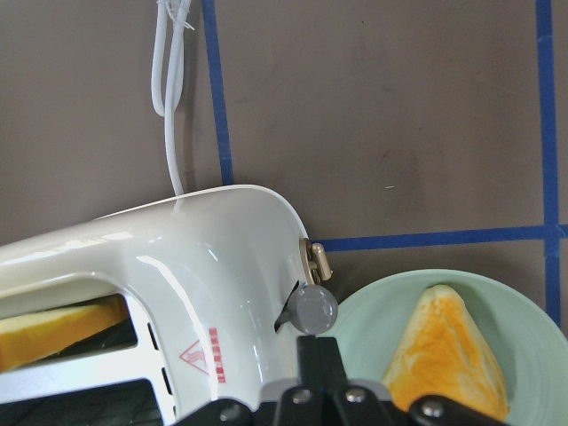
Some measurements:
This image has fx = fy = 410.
The surface at (272,396) — depth? Report lengths in mm. A rough figure will do. Reply in plain English.

Depth: 131 mm.

The grey knob at (316,309) — depth? Report lengths in mm. A rough figure will do. Reply in plain English.

Depth: 194 mm.

The surface at (447,117) — depth? Report lengths in mm. A rough figure will do. Reply in plain English.

Depth: 299 mm.

The surface at (343,392) — depth? Report lengths in mm. A rough figure will do. Reply in plain English.

Depth: 114 mm.

The surface at (298,37) — depth? Report lengths in mm. A rough figure will do. Reply in plain English.

Depth: 308 mm.

The surface at (539,312) — depth? Report lengths in mm. A rough figure will do. Reply in plain English.

Depth: 282 mm.

The surface at (125,162) and the grey knob at (316,309): distance? Report lengths in mm. A rough figure will do. Reply in plain English.

Close to 230 mm.

